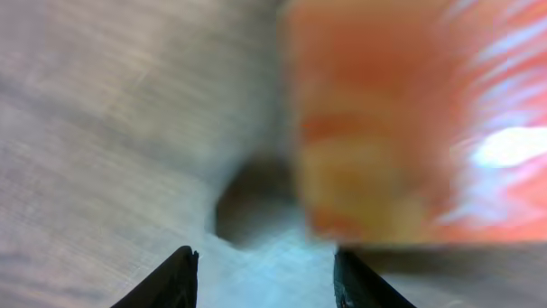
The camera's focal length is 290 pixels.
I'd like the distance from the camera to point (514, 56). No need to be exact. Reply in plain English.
Its depth is about 66 mm.
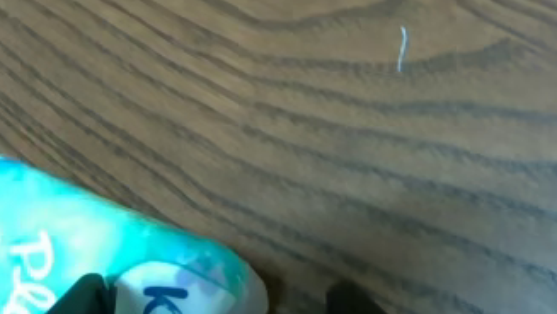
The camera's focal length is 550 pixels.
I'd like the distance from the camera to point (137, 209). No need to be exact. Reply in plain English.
Its depth is about 137 mm.
